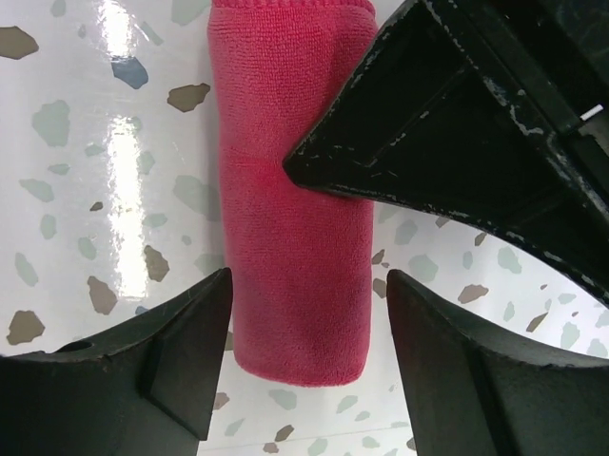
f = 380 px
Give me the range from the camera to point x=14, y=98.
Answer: about 6.1 in
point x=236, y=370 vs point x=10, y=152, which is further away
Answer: point x=236, y=370
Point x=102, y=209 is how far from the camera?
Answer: about 6.8 in
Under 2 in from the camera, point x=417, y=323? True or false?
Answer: false
